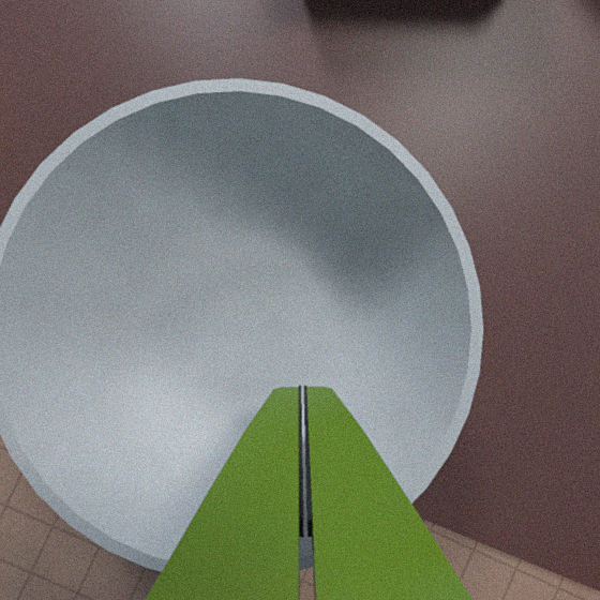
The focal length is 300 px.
Q1. Let me know the depth of point (551, 205). Measure in m.
A1. About 0.110 m

Q2. Estimate how far the bowl at (224, 302) lies from point (383, 117) in the physical scene. Measure in m.
A2. About 0.086 m

Q3. Estimate depth: the bowl at (224, 302). Measure in m.
A3. About 0.102 m

Q4. In this picture, how far from the camera is point (259, 361) (m)?
A4. About 0.102 m

Q5. Is the gap between the camera and point (149, 313) smaller than 0.06 m? (Y/N)
A5. N

